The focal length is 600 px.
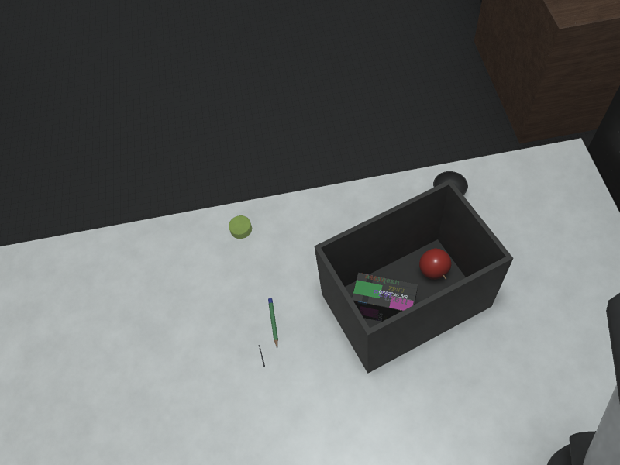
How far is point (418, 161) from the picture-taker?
7.707ft

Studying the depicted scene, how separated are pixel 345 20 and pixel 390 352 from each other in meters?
2.023

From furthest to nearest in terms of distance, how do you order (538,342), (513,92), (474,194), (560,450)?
(513,92), (474,194), (538,342), (560,450)

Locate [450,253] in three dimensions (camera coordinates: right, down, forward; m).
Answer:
(0.309, 0.047, 1.319)

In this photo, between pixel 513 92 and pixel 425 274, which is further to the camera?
pixel 513 92

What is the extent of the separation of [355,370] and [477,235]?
0.364m

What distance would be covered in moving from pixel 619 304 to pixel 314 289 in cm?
82.9

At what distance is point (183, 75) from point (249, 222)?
1.529 meters

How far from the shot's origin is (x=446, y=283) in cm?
129.7

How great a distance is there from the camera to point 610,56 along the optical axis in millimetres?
2004

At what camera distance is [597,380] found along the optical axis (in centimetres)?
117.0

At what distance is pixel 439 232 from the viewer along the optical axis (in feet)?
4.332

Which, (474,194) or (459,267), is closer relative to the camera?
(459,267)

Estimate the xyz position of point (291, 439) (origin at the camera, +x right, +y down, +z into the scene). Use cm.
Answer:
(-3.5, 40.2, 116.2)

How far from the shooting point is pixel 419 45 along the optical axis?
8.746ft

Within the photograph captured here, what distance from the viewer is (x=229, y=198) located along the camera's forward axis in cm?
233.5

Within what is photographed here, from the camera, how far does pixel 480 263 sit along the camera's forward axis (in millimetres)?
1196
